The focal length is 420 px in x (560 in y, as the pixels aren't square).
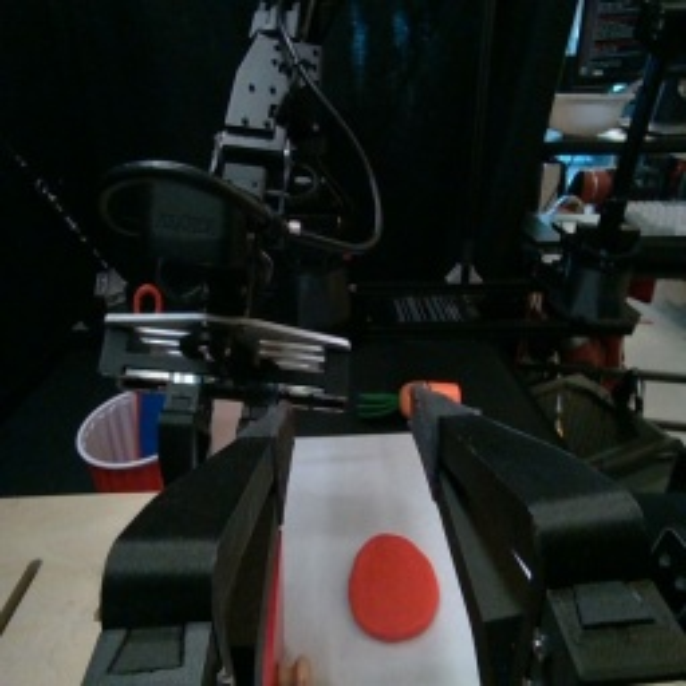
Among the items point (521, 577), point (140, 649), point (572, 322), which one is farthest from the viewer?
point (572, 322)

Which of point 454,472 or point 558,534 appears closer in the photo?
point 558,534

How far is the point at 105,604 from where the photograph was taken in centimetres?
6.9

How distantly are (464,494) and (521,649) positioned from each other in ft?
0.119

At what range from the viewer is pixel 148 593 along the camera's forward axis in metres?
0.069

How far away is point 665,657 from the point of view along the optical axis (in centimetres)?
6.3

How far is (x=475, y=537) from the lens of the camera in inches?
4.40

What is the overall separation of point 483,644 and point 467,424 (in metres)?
0.040

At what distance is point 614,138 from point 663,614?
3.586ft

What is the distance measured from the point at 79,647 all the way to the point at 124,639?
0.227 metres

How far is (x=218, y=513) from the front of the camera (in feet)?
0.265

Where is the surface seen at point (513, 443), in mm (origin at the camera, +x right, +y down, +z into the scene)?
(39, 17, 97)

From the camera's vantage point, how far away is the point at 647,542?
72 mm

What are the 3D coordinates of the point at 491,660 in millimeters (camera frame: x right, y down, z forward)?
(35, 56, 98)

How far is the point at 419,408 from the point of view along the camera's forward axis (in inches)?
5.34

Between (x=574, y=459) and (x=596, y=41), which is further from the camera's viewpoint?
(x=596, y=41)

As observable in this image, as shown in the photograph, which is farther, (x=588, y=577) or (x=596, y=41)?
(x=596, y=41)

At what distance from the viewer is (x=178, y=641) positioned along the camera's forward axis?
6.9 centimetres

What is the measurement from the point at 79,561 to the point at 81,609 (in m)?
0.034

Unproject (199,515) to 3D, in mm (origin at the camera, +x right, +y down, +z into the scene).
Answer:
(-28, 25, 80)

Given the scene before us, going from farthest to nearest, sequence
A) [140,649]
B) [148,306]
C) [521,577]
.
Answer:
[148,306] → [521,577] → [140,649]

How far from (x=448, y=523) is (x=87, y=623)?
243 millimetres

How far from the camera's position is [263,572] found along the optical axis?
10.9cm
